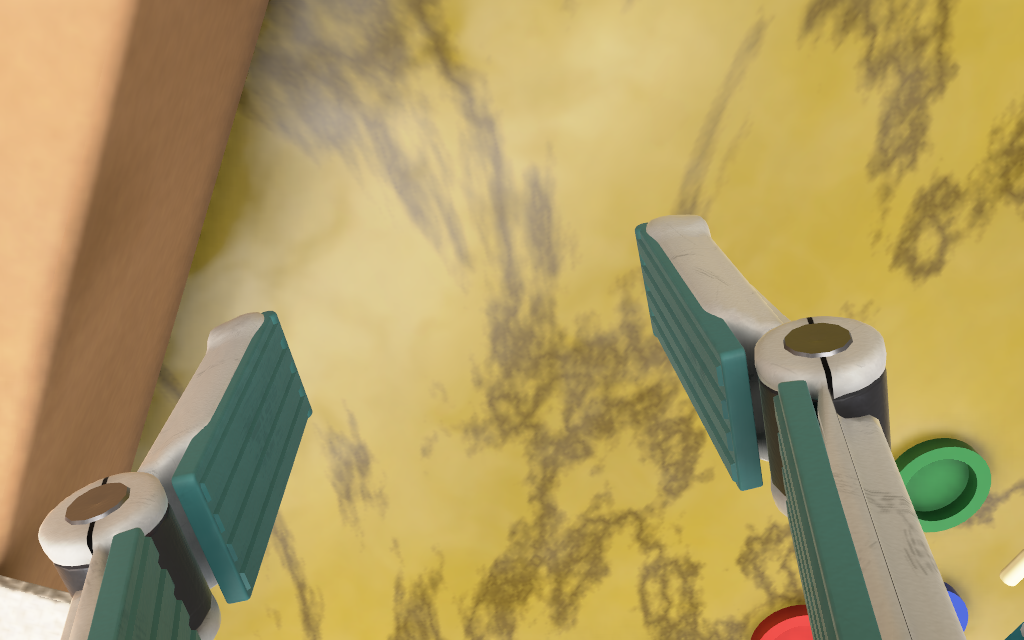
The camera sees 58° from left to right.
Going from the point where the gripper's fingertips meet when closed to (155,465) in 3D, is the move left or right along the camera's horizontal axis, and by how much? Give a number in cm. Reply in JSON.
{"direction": "left", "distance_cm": 4.5}

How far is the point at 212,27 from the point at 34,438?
104 millimetres

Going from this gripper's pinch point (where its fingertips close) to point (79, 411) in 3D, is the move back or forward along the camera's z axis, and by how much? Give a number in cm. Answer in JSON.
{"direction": "forward", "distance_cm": 5.4}

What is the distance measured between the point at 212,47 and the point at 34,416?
0.334 feet

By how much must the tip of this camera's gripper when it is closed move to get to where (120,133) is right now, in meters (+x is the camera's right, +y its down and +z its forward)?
(-0.065, -0.042, 0.001)

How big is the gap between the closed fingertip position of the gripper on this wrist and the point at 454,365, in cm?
19.3

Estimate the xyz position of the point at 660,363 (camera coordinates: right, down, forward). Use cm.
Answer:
(5.9, 1.7, 37.0)

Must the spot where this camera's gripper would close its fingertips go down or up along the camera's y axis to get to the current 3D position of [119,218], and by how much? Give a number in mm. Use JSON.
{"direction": "up", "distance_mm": 29}

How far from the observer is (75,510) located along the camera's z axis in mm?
127

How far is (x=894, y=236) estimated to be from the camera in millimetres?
353

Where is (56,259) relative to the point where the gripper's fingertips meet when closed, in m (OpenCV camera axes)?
(-0.076, -0.018, -0.001)

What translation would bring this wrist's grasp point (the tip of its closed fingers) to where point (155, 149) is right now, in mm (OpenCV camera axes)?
(-72, -46, 36)

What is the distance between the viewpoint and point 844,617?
83mm

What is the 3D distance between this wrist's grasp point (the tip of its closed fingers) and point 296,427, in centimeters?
3.7

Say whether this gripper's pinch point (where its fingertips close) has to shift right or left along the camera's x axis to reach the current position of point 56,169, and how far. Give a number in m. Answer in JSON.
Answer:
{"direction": "left", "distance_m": 0.072}

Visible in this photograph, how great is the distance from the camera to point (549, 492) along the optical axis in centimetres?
39.2

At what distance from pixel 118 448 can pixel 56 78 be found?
0.186 metres

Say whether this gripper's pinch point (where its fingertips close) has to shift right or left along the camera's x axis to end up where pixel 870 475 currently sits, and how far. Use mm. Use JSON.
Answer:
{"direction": "right", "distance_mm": 50}

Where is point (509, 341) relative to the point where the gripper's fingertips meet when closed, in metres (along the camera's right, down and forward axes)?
(0.007, 0.001, 0.189)

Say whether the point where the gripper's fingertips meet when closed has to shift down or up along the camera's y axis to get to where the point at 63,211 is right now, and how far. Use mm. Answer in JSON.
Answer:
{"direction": "up", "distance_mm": 27}
